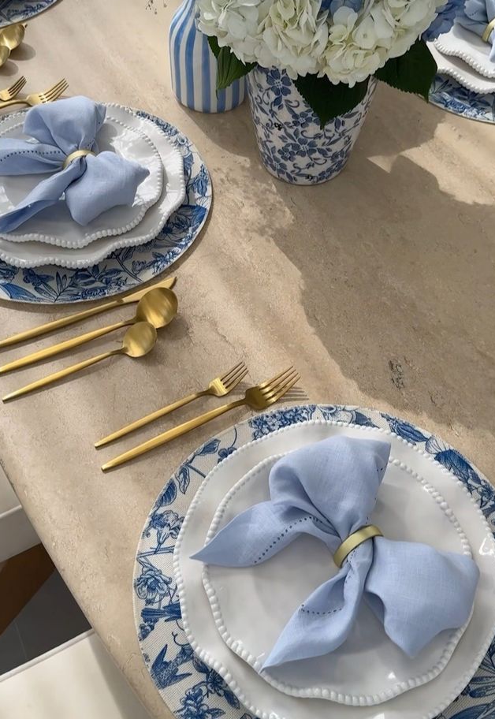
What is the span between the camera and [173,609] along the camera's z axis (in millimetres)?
656

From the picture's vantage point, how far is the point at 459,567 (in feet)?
2.06

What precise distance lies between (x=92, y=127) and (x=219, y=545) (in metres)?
0.55

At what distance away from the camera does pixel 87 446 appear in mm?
758

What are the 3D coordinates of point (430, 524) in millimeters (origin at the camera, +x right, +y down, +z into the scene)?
(166, 150, 683)

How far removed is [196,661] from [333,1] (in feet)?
2.00

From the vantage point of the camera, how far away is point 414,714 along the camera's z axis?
59 cm

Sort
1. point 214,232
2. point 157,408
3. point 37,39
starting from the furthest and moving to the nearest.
point 37,39
point 214,232
point 157,408

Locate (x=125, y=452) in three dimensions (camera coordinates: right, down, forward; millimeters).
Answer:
(-122, 93, 753)

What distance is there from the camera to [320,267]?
0.92 metres

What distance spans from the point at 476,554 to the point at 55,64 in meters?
0.91

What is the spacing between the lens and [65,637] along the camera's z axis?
1.55 meters

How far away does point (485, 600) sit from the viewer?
648 mm

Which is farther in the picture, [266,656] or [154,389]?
[154,389]

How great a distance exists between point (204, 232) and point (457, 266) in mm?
316

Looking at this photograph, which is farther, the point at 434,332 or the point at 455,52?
the point at 455,52

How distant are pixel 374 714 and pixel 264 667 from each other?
0.10 m

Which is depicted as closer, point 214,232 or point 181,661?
point 181,661

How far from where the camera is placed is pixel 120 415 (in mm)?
779

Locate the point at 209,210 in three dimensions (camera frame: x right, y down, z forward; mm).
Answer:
(-49, -189, 955)

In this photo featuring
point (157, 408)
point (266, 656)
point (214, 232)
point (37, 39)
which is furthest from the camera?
point (37, 39)

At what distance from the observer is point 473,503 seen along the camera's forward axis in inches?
27.7

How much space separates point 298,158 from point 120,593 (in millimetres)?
570
